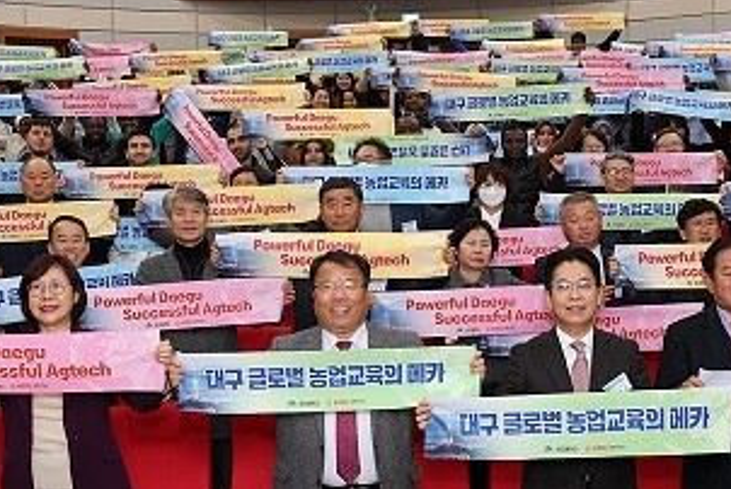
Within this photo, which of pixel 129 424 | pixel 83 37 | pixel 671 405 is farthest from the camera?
pixel 83 37

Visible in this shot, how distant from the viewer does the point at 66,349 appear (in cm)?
322

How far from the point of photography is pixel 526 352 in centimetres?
323

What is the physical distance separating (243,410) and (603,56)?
6997 mm

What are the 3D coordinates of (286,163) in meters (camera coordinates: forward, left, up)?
(6.74, 0.52, 0.54)

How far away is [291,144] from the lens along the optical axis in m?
7.18

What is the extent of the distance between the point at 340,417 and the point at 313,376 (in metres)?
0.16

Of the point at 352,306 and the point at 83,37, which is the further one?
the point at 83,37

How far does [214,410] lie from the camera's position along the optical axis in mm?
3288

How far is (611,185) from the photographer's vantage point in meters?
5.44

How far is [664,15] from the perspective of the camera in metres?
15.2

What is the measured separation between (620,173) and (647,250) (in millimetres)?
1073

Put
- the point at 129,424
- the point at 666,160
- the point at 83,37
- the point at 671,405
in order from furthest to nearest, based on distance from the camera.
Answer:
1. the point at 83,37
2. the point at 666,160
3. the point at 129,424
4. the point at 671,405

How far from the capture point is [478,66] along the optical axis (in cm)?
913

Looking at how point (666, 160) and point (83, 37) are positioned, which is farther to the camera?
point (83, 37)

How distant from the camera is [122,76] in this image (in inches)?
400

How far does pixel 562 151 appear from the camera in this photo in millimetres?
6713

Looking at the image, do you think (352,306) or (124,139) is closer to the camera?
(352,306)

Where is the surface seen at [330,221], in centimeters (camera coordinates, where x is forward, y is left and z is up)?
(483, 17, 11)

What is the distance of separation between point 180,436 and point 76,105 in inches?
172

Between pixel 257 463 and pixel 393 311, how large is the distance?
82 cm

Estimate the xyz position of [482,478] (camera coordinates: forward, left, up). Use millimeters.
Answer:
(4232, -500, -996)

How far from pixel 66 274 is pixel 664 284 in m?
2.56
